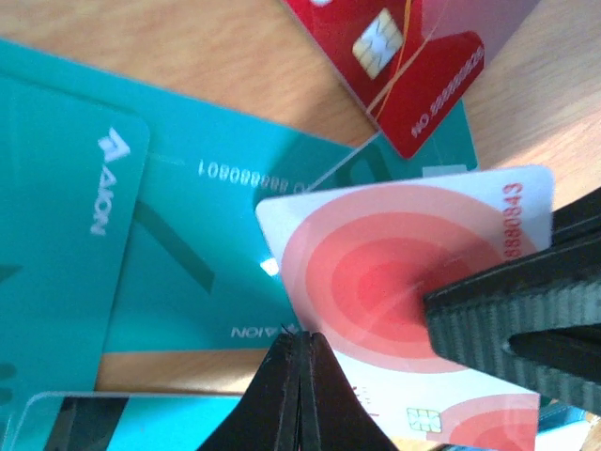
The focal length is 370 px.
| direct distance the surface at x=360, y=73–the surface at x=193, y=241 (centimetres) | 4.9 |
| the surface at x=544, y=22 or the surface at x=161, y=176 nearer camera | surface at x=161, y=176 |
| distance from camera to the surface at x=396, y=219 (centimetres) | 7.1 |
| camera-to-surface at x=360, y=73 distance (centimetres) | 7.6 |
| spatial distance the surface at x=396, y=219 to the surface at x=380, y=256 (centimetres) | 1.0 |
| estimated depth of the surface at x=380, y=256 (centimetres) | 7.7 |
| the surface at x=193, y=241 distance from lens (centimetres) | 7.4 |
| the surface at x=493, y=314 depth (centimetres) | 6.5 |
